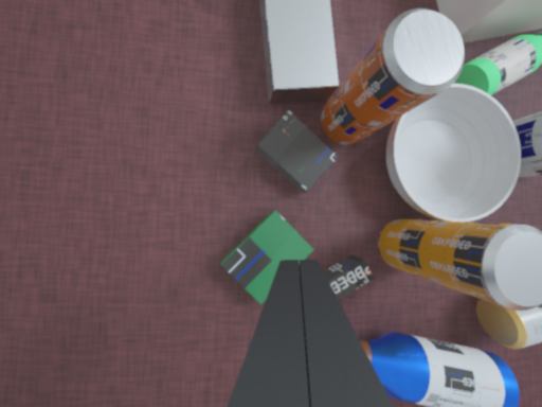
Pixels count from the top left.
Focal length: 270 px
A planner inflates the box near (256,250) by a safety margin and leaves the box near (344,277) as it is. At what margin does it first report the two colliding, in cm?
2.5

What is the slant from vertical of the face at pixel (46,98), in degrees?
90

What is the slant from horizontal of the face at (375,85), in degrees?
90

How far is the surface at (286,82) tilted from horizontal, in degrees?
1

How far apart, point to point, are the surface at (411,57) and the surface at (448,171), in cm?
18.9

